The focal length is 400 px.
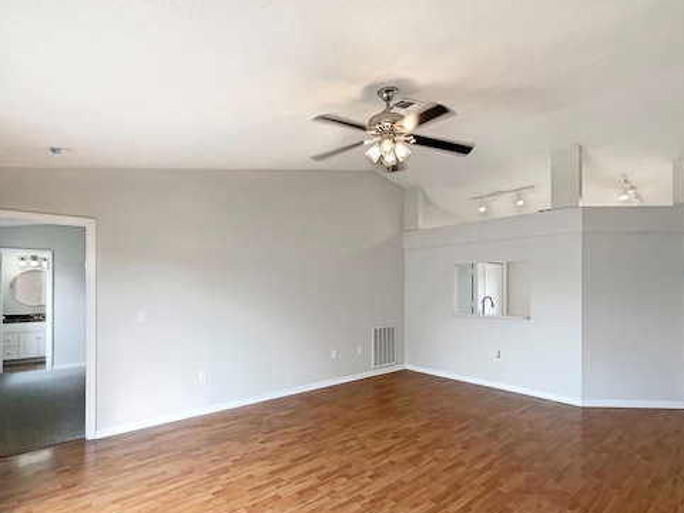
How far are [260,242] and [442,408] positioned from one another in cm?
294

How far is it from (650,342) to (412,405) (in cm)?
281

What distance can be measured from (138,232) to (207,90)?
215 centimetres

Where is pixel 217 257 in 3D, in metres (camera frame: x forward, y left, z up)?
(4.59, 1.40, -0.02)

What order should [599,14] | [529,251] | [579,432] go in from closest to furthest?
[599,14], [579,432], [529,251]

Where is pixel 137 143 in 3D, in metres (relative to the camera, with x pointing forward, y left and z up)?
(3.29, 1.60, 0.88)

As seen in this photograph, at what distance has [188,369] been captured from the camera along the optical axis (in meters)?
4.29

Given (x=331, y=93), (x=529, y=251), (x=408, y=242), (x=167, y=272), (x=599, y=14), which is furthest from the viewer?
(x=408, y=242)

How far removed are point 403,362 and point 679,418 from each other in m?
3.64

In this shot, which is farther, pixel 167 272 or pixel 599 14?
pixel 167 272

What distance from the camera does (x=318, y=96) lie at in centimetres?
282

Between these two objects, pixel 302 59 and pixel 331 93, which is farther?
pixel 331 93

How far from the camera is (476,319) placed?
18.3 ft

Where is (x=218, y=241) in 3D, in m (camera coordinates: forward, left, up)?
(4.62, 1.39, 0.15)

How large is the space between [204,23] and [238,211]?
10.0 ft

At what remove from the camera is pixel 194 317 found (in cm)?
438

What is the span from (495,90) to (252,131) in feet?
6.43

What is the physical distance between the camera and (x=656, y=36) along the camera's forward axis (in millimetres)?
2352

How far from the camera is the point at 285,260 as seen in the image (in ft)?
17.0

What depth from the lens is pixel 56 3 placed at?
5.22 ft

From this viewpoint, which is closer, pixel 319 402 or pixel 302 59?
pixel 302 59

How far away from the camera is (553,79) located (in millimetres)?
2912

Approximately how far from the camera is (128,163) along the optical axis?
12.7 feet
